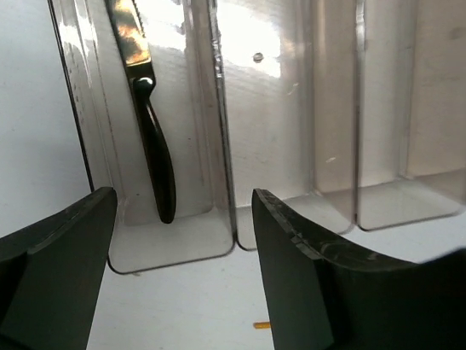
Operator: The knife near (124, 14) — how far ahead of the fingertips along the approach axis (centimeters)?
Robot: 12.3 cm
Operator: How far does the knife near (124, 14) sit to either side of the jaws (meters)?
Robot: left by 0.040 m
